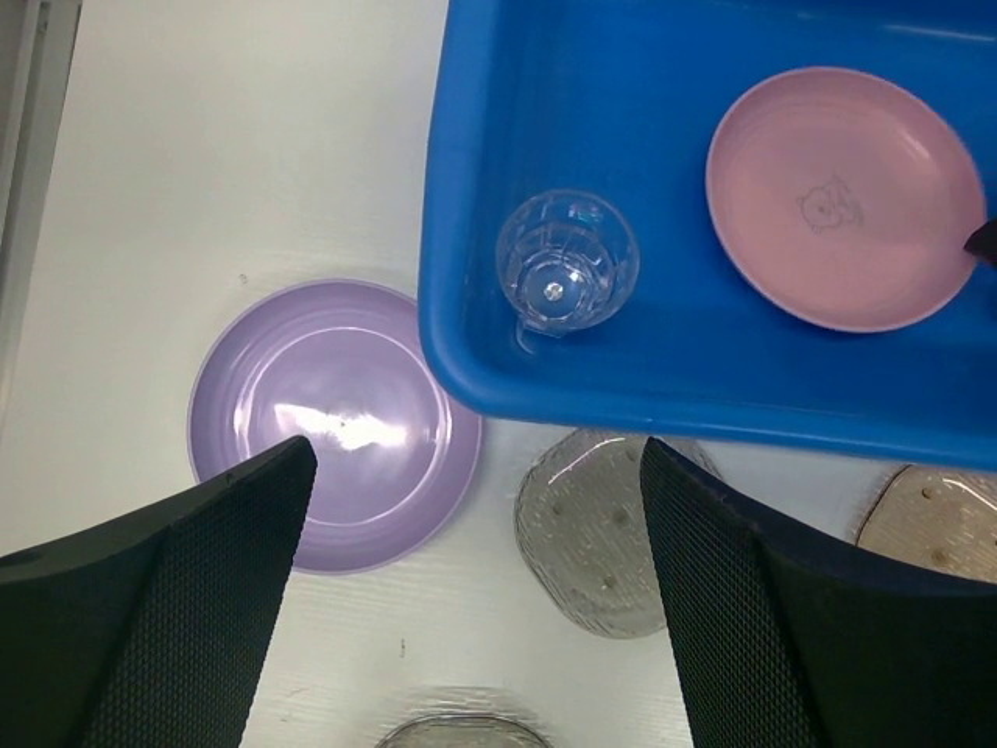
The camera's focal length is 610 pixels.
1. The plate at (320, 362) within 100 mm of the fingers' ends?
nope
